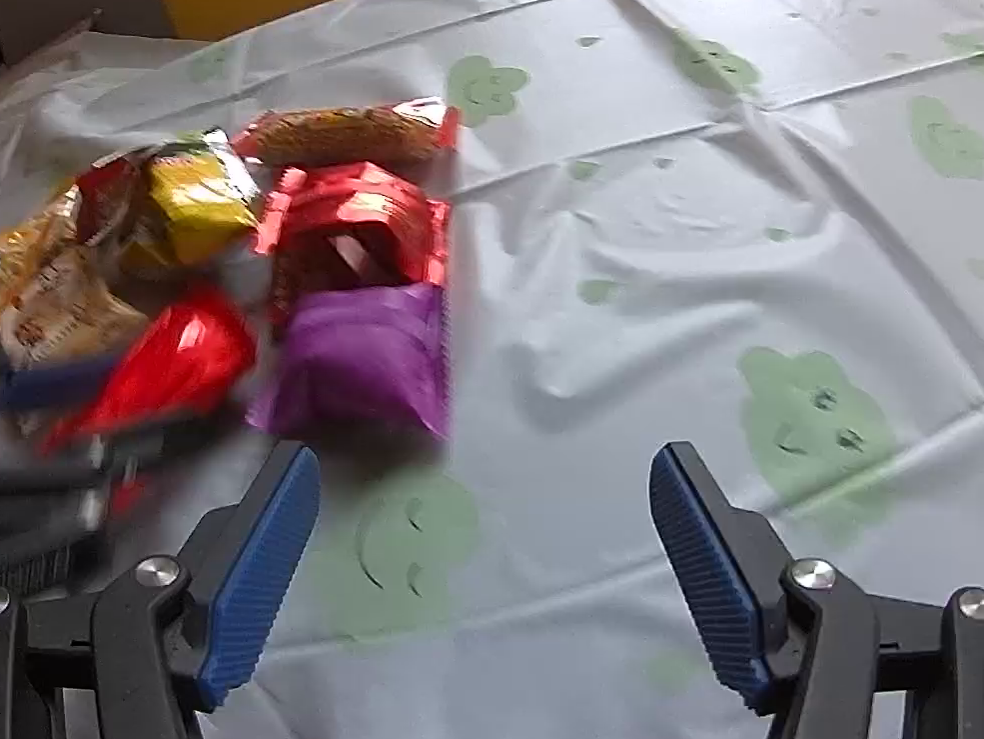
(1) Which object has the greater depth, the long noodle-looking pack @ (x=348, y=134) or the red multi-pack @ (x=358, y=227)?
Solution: The long noodle-looking pack.
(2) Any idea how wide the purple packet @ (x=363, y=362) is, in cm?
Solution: 5.2 centimeters.
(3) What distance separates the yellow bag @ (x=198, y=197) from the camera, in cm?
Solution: 23.6 centimeters.
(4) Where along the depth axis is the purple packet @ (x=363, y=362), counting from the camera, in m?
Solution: 0.173 meters.
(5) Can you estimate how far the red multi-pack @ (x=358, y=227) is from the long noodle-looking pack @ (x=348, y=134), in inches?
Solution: 3.1 inches.
